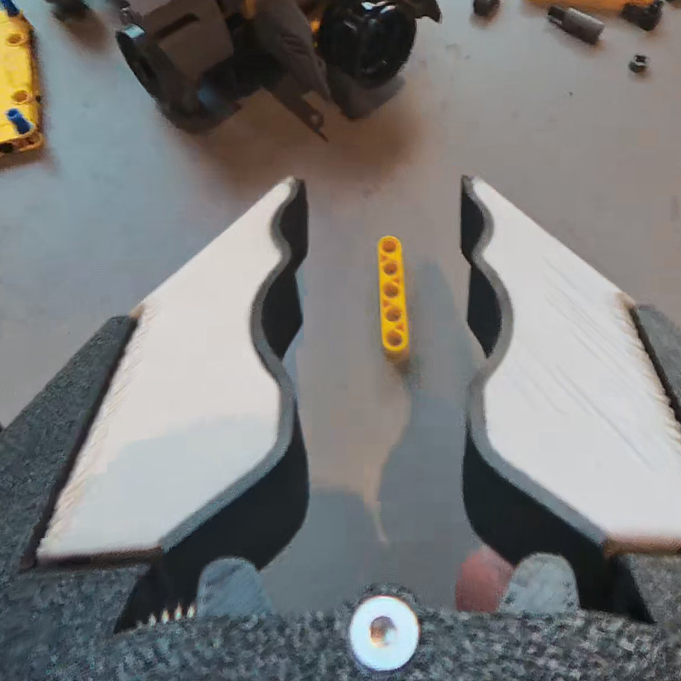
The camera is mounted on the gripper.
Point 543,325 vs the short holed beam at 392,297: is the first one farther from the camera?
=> No.
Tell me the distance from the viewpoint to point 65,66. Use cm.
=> 23.8 cm.
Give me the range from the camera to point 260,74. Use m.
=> 0.231 m.
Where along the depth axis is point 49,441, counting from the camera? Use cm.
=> 7.9 cm.
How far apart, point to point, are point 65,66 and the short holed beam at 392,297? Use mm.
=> 167 mm.
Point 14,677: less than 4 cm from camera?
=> No.
